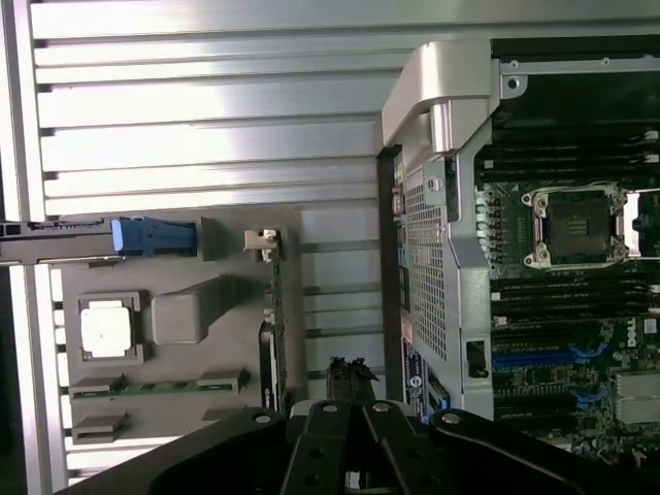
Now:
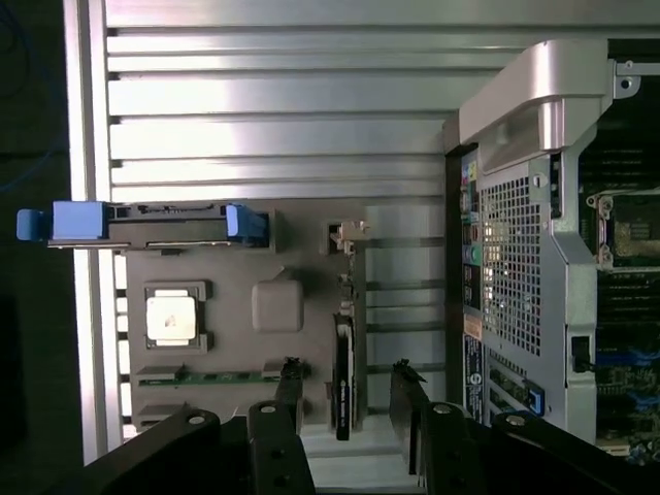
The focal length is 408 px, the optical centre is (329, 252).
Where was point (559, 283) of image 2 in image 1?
[454, 287]
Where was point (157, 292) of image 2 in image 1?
[91, 304]
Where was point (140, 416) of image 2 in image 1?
[76, 428]
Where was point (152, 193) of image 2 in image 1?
[86, 204]
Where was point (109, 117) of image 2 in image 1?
[40, 129]
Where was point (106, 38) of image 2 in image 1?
[34, 50]
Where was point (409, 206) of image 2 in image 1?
[345, 210]
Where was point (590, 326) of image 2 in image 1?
[484, 330]
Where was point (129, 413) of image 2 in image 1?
[70, 425]
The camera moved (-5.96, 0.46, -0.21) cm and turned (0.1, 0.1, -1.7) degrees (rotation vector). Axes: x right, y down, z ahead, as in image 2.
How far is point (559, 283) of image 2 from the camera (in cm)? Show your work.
In image 1: (454, 287)
Lens distortion: small
Corrected for the turn = (454, 287) rotated by (-0.1, -0.1, 1.7) degrees = (452, 291)
Shift in x = 452 − 559 = -107 px
Pixels from centre = 452 − 329 = 123 px
Depth = (focal length × move right − pixels from centre × move ahead) ÷ shift = (408 × (-5.96) − 123 × (-0.21)) ÷ (-107) = (-2431.68 − (-25.83)) ÷ (-107) = -2405.85 ÷ (-107) = 22.5 cm
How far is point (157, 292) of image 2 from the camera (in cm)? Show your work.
In image 1: (91, 304)
Lens distortion: small
Corrected for the turn = (91, 304) rotated by (-0.1, -0.1, 1.7) degrees = (89, 298)
Shift in x = 89 − 157 = -68 px
Pixels from centre = 89 − 329 = -240 px
Depth = (focal length × move right − pixels from centre × move ahead) ÷ shift = (408 × (-5.96) − (-240) × (-0.21)) ÷ (-68) = (-2431.68 − 50.4) ÷ (-68) = -2482.08 ÷ (-68) = 36.5 cm
